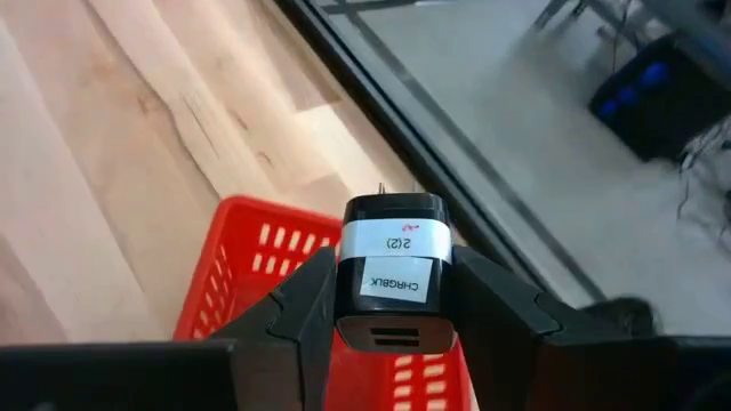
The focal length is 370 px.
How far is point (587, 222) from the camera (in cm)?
170.5
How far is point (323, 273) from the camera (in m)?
0.085
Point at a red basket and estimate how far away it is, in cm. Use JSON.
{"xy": [265, 234], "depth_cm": 17.0}
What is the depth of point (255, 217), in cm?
16.1
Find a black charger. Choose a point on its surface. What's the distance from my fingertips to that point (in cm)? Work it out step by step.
Where the fingertips would meet: at (400, 266), depth: about 10.9 cm
Black charger: at (394, 266), depth: about 9.4 cm
Forward = object depth - fingertip depth = 9.4 - 10.9 = -1.5 cm
Right of the fingertips: about -0.3 cm
Down from the fingertips: about -0.2 cm
Total distance = sqrt(forward^2 + right^2 + down^2) = sqrt((-1.5)^2 + (-0.3)^2 + (-0.2)^2) = 1.5 cm
